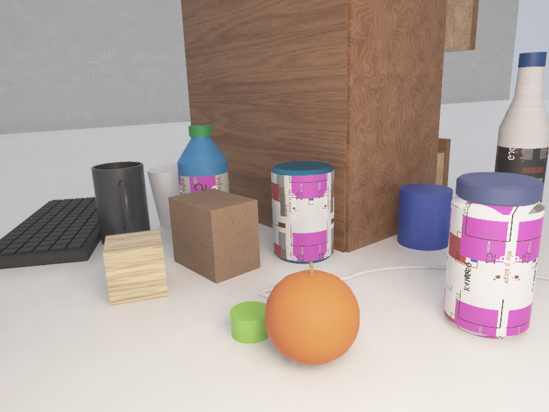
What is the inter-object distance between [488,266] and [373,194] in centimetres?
23.1

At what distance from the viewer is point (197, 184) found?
56.5 centimetres

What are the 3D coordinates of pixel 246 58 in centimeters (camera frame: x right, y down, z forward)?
(-4.0, -20.9, 61.8)

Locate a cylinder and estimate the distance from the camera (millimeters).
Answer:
(248, 322), 347 millimeters

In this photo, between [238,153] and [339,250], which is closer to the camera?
[339,250]

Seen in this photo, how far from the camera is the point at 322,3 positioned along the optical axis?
49.1cm

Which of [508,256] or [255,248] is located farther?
[255,248]

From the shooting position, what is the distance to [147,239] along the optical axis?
44.1 cm

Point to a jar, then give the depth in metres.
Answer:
(493, 253), 0.326 metres

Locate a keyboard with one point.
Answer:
(53, 235)

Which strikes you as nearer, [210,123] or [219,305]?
[219,305]

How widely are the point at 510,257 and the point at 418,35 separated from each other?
13.31 inches

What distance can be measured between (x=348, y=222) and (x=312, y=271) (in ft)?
0.727

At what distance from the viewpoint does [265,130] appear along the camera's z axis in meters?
0.615

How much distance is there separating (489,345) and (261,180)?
38.5 centimetres

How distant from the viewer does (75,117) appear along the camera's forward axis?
2660mm

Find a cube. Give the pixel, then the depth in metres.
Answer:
(134,267), 0.421 metres

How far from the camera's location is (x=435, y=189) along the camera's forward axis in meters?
0.545

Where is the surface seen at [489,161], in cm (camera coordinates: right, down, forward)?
(55.8, -11.7, 113.2)

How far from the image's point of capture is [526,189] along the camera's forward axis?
313mm

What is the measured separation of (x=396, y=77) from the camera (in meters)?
0.537
